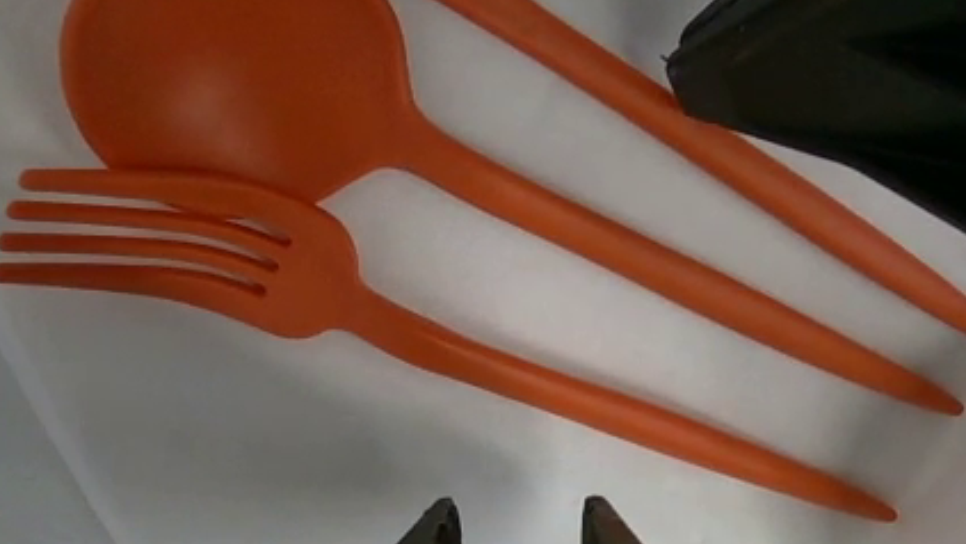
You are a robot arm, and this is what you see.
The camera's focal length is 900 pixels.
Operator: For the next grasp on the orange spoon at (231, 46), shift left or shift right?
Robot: left
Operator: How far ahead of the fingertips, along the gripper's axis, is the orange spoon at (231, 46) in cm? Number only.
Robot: 2.3
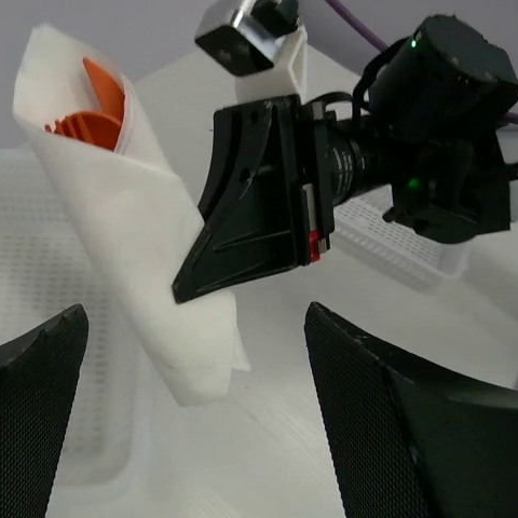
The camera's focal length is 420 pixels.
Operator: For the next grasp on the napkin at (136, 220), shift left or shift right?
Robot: left
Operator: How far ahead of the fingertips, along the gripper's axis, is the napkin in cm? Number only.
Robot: 6.6
